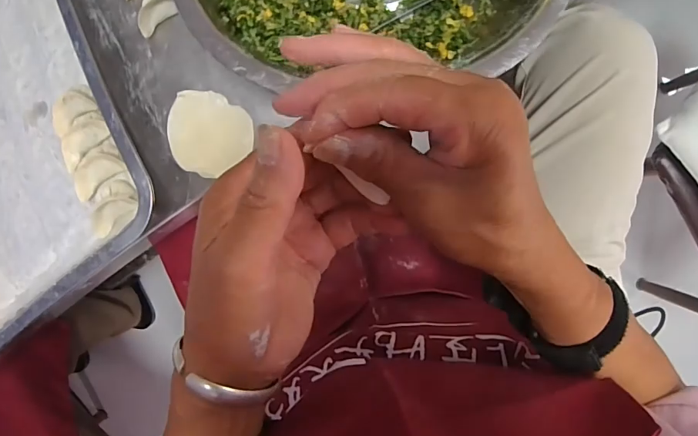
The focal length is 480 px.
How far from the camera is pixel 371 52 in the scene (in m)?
0.205

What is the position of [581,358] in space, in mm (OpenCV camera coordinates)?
(132, 78, 238)

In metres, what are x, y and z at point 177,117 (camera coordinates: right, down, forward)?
(-0.144, -0.086, 0.376)

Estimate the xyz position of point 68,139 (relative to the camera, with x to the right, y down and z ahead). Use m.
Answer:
(-0.243, -0.073, 0.358)

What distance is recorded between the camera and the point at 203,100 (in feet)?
1.219

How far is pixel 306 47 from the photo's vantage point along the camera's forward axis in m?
0.206

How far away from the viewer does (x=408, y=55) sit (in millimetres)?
205

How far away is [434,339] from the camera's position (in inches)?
12.67

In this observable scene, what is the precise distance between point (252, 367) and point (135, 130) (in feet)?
0.889

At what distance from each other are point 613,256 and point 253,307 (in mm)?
353

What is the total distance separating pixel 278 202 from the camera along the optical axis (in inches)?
7.04

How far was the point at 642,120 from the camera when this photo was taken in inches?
14.15

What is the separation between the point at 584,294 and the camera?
0.727ft

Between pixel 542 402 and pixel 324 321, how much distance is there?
22.7cm

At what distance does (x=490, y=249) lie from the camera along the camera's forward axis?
0.653 ft
